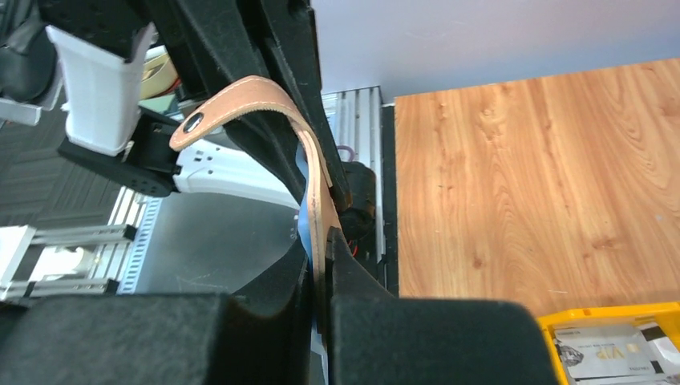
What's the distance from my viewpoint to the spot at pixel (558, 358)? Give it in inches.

15.5 in

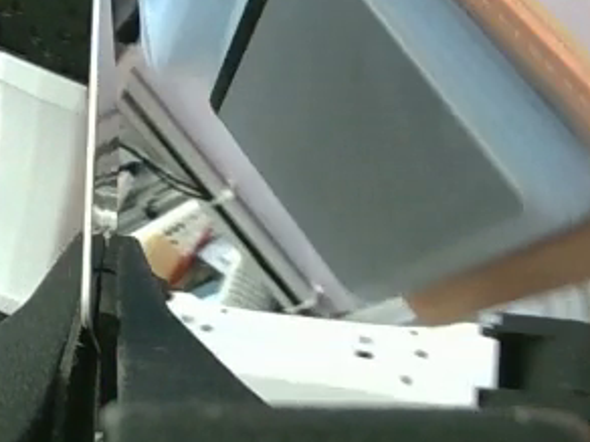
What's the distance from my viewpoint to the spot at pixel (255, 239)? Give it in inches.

32.5 in

